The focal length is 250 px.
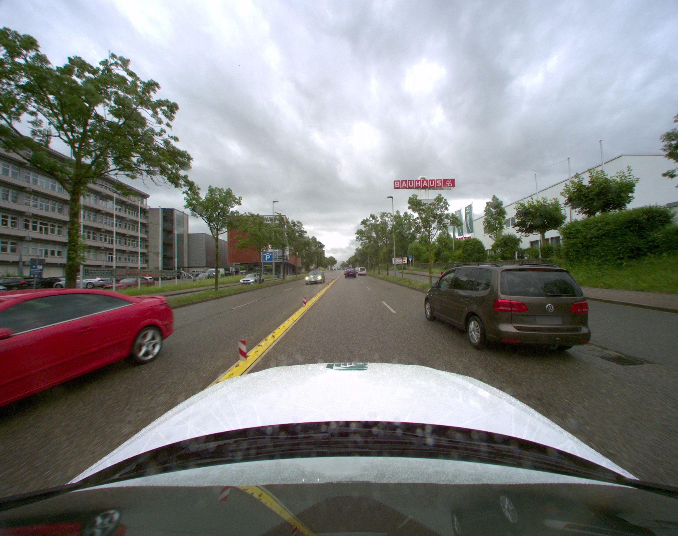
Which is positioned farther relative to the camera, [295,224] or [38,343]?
[295,224]

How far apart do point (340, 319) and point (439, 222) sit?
1308cm

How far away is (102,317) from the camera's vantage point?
3.52 metres

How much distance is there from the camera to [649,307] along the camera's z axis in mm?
8055

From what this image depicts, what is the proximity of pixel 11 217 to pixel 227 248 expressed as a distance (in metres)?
38.1

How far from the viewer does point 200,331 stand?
6625 mm

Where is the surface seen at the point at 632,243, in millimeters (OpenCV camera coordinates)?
(15034, -1169, 13232)

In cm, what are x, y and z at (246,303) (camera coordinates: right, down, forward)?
(-471, 178, 1224)

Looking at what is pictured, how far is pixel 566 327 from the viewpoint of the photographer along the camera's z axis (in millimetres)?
3401

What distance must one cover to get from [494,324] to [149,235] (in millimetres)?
93331

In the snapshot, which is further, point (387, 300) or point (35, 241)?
point (35, 241)

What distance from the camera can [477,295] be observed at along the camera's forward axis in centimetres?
479

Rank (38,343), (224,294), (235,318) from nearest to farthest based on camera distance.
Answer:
(38,343) < (235,318) < (224,294)

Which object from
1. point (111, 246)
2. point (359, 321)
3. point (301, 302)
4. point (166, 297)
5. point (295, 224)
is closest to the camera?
point (166, 297)

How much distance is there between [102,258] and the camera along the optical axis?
2389 inches

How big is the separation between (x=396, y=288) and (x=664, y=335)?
14.8 meters

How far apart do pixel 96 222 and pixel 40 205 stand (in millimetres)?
12022

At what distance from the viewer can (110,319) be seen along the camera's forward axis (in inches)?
150

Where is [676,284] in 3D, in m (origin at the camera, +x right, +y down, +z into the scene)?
(13.40, 0.72, 10.21)

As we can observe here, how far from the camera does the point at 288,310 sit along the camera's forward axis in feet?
30.9

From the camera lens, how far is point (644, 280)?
11.7 metres

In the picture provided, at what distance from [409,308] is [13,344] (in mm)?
9339

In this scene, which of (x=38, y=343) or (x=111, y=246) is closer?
(x=38, y=343)
